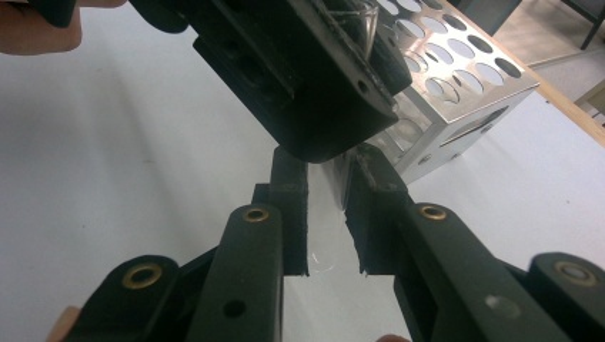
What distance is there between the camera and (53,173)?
0.15 m

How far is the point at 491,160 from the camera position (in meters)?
0.25

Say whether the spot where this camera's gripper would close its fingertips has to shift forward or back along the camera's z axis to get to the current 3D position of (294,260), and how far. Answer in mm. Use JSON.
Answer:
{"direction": "back", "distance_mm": 31}

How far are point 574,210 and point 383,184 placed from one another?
25.9 centimetres

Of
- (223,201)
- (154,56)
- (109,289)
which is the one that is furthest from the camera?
(154,56)

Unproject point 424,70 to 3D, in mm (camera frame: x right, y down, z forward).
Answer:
(63, -52, 159)

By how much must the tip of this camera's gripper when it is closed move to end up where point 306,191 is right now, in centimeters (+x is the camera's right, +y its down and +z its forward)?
(-0.8, -0.1, -3.5)

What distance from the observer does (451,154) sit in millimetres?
217

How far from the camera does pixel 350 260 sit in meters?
0.17

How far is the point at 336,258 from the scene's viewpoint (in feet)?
0.55

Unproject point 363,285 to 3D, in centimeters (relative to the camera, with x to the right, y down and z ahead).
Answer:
(3.2, 6.0, 16.3)

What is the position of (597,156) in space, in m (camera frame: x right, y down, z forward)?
(0.286, -0.014, 0.299)

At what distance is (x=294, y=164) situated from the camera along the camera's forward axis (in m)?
0.09

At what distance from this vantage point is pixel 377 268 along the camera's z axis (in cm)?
8.3

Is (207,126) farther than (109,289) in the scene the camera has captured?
Yes

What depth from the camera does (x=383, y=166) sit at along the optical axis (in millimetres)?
87

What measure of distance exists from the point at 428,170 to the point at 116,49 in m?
0.23

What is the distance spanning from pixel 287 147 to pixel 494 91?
14.7 centimetres

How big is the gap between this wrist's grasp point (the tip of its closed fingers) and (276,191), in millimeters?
38

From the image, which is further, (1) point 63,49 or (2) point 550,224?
(2) point 550,224

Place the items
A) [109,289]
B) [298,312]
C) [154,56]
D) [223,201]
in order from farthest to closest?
[154,56] → [223,201] → [298,312] → [109,289]

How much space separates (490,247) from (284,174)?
0.18 meters

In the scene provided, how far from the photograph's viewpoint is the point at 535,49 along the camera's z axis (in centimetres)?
221.5

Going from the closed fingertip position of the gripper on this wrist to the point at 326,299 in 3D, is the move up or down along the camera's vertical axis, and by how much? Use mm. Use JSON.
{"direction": "down", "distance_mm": 58}

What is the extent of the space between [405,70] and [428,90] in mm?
88

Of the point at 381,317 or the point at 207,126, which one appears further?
the point at 207,126

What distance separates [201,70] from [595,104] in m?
1.52
